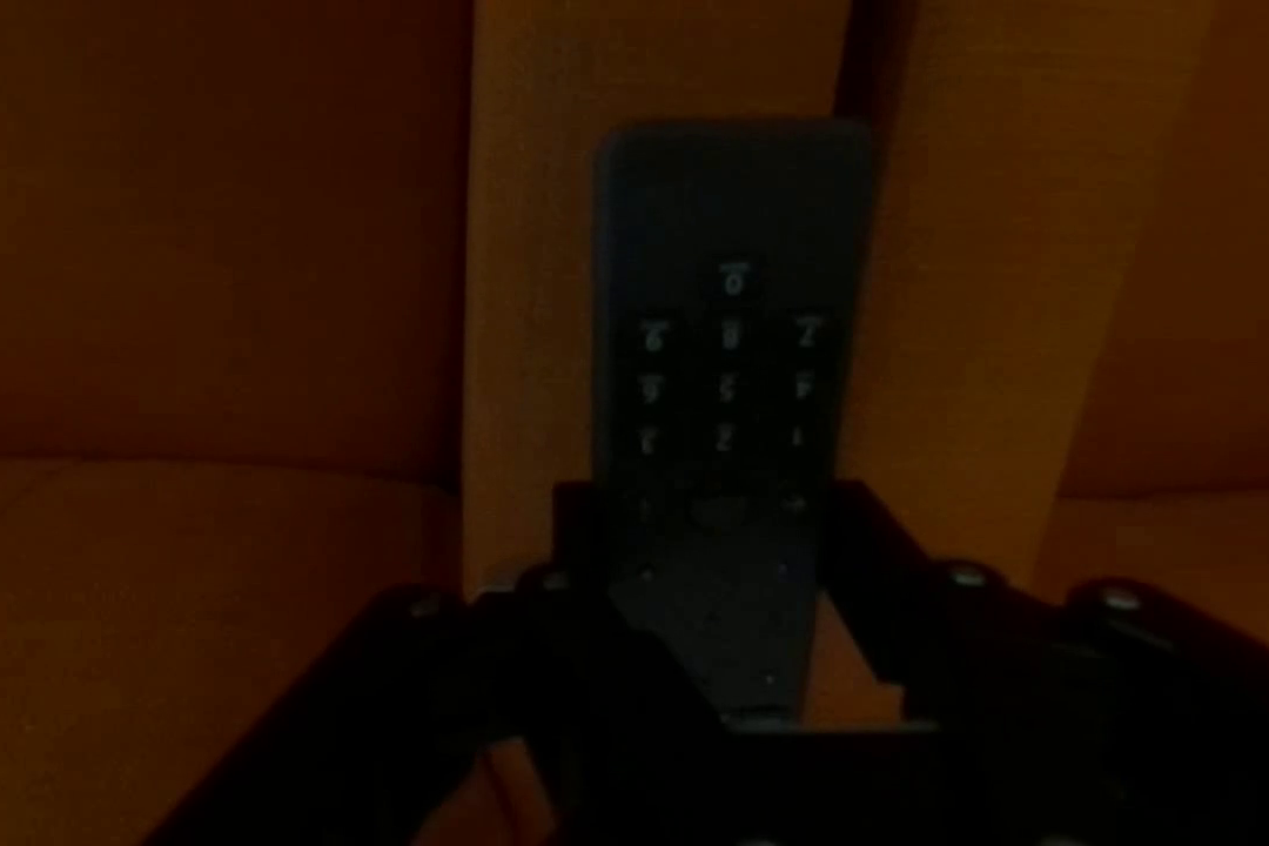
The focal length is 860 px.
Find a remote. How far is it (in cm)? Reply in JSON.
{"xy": [732, 215], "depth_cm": 14.5}
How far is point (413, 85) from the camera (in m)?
0.381
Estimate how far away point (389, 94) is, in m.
0.381
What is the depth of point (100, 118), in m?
0.371
